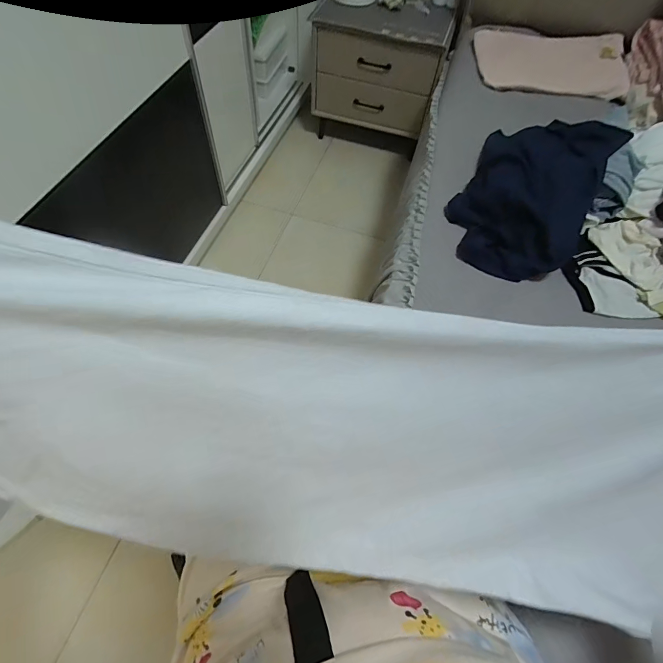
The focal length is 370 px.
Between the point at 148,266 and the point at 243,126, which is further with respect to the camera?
the point at 243,126

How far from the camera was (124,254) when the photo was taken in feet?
0.80

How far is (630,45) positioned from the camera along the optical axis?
1.05m

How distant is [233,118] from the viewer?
1.27 meters

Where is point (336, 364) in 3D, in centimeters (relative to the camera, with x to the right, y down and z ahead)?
(0.4, 2.4, 27.2)

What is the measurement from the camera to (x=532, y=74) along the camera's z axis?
1.06m

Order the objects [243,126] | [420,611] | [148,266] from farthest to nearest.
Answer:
1. [243,126]
2. [420,611]
3. [148,266]

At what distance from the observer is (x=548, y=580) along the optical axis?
0.32m

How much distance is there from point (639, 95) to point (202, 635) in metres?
1.46

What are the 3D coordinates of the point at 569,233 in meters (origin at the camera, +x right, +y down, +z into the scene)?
(0.450, -0.185, 0.709)

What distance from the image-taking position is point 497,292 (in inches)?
30.25

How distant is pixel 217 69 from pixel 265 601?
1362 millimetres

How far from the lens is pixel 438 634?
0.32 metres

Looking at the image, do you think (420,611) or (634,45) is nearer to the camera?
(420,611)

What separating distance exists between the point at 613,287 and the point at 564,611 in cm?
62.6

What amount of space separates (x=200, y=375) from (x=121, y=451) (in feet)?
0.29

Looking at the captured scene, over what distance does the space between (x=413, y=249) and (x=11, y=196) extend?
0.75 metres

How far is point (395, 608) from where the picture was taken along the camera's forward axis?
33.5 cm

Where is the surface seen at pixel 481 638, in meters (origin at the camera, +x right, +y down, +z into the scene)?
(0.133, 0.273, 0.333)

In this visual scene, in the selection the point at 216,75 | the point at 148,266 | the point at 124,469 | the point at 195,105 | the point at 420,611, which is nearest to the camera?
the point at 148,266

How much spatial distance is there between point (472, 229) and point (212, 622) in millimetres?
762

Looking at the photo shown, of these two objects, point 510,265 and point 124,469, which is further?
point 510,265

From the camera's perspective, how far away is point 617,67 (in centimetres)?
103.4
